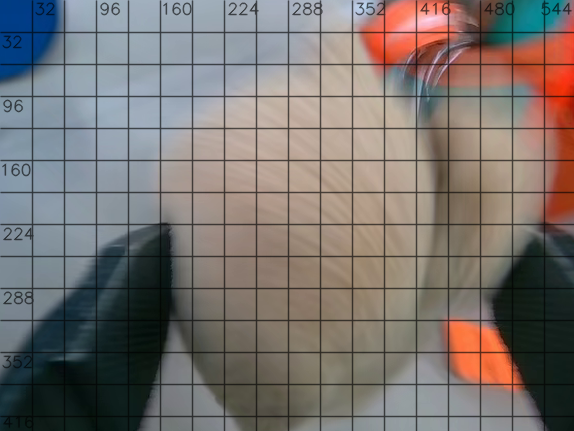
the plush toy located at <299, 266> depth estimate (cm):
6.3
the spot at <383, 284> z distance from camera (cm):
6.3
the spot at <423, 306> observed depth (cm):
6.9
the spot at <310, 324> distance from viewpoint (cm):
6.2
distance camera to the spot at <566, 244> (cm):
7.1
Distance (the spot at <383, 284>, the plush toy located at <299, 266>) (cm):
1.3
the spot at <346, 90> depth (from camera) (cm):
7.3
